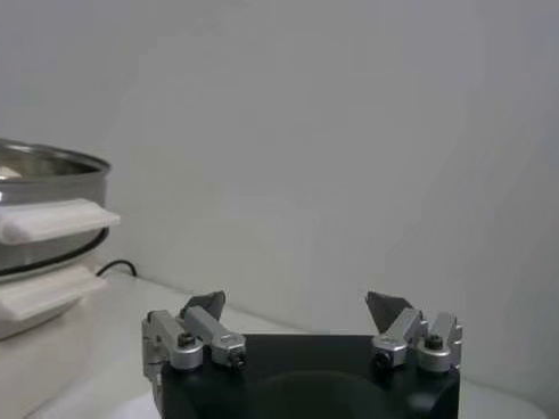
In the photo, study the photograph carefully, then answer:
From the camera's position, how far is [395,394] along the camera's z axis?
0.128m

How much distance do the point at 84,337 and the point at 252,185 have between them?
29.1cm

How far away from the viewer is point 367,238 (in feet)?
1.647

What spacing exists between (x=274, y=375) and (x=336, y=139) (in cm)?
40.5

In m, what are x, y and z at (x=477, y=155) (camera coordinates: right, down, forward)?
(0.238, -0.065, 0.446)

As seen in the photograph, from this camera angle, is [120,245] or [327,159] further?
[120,245]

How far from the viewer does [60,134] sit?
67.5 cm

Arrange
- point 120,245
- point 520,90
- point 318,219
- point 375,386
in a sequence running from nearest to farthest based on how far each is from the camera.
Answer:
point 375,386 → point 520,90 → point 318,219 → point 120,245

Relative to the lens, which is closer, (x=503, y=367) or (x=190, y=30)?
(x=503, y=367)

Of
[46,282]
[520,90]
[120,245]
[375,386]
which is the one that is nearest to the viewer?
[375,386]

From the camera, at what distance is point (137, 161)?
0.627 meters

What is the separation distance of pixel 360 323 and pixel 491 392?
0.179 metres

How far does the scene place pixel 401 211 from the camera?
0.483 meters

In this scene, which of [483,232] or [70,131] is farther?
[70,131]

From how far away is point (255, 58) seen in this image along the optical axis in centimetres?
53.7

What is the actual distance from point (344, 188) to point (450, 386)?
0.381 m

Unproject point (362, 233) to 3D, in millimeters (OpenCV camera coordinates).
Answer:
(112, 33, 504)

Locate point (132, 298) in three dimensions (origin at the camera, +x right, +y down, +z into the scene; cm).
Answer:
(-22.0, 13.4, 55.7)

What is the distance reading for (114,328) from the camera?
473 millimetres

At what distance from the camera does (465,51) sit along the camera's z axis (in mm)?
436

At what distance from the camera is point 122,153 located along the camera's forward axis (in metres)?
0.637

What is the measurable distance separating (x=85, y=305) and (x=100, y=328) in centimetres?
12.1

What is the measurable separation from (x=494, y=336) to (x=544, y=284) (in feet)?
0.290
